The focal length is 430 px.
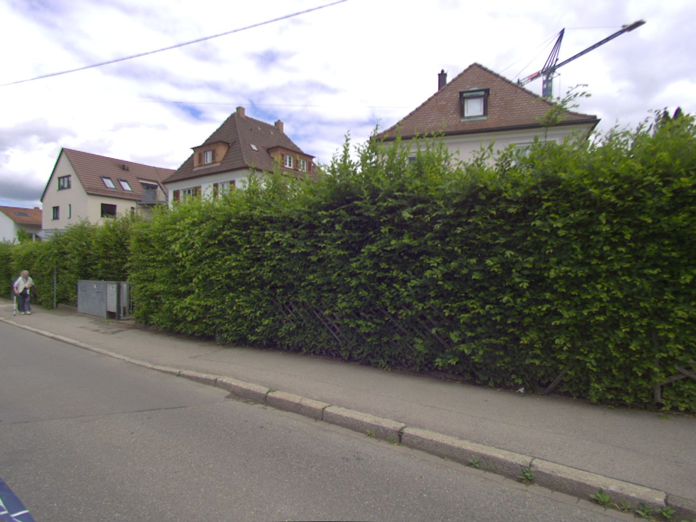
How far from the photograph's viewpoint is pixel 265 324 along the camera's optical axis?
7.35 metres

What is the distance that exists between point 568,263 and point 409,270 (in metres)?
1.92

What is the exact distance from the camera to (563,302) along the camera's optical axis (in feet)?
15.8

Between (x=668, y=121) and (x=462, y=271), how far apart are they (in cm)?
246

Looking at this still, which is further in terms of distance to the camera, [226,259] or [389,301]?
[226,259]

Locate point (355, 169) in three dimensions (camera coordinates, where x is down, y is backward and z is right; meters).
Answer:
(-1.37, -6.70, 0.11)

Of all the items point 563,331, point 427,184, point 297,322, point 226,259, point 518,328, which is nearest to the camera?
point 563,331

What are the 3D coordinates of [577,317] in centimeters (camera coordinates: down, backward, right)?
(57, -467, 240)

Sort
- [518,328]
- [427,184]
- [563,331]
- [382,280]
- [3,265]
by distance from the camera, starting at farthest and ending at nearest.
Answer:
[3,265]
[382,280]
[427,184]
[518,328]
[563,331]

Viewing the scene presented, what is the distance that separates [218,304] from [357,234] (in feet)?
11.6

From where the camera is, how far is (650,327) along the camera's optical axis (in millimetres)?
4359

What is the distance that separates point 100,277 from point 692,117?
15122 millimetres

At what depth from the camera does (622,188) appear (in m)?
4.45

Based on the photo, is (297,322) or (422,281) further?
(297,322)

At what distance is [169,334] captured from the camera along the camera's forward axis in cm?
1020

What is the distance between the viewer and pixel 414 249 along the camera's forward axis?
5915 mm

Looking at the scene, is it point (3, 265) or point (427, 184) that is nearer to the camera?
point (427, 184)

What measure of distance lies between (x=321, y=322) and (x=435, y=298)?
6.91ft

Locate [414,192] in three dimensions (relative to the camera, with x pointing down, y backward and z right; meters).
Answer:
(-0.91, -5.91, 0.89)

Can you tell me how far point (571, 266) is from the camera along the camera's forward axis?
476cm

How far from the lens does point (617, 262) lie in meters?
4.57

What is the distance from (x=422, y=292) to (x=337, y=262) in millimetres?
1476

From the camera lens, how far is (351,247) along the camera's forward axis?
258 inches
